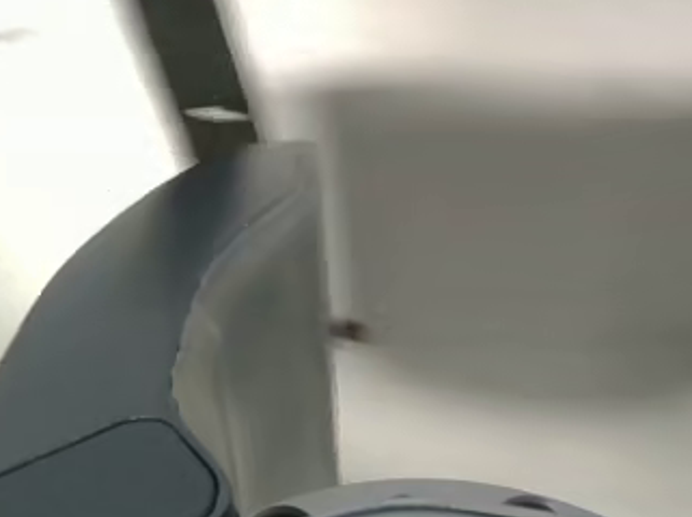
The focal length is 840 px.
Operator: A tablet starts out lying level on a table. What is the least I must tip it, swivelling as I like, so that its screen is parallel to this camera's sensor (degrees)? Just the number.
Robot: 41
